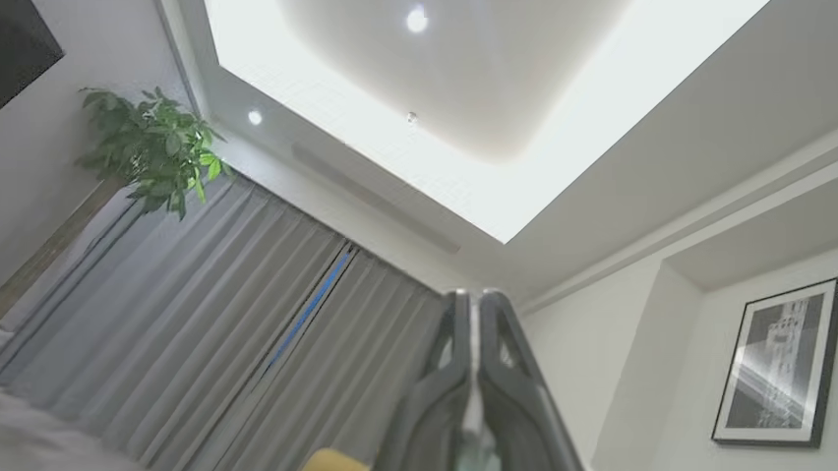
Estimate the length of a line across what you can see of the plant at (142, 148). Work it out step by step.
True size ~ 57.3 cm
Edge pixels: (120, 179), (178, 103)
Size in the image = sqrt((178 - 120)**2 + (179 - 103)**2) = 96 px
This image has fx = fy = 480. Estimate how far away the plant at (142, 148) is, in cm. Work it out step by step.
Depth = focal length * true size / size in the image = 480 * 57.3 / 96 = 286.5 cm
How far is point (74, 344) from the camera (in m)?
3.063
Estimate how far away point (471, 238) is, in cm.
355.1
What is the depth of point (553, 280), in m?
3.458
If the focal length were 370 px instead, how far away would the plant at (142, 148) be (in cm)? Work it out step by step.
Depth = focal length * true size / size in the image = 370 * 57.3 / 96 = 220.8 cm
